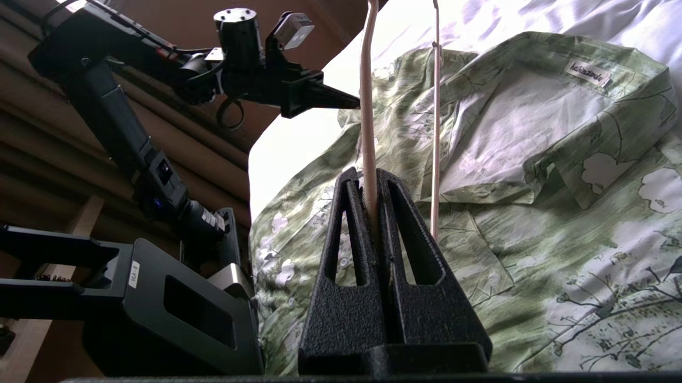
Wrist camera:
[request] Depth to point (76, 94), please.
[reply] About 48.4 cm
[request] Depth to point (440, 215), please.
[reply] About 40.3 cm
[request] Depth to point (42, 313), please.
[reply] About 33.9 cm
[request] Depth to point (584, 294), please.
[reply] About 27.1 cm
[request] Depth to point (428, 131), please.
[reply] About 50.3 cm
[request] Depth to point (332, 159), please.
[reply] About 61.0 cm
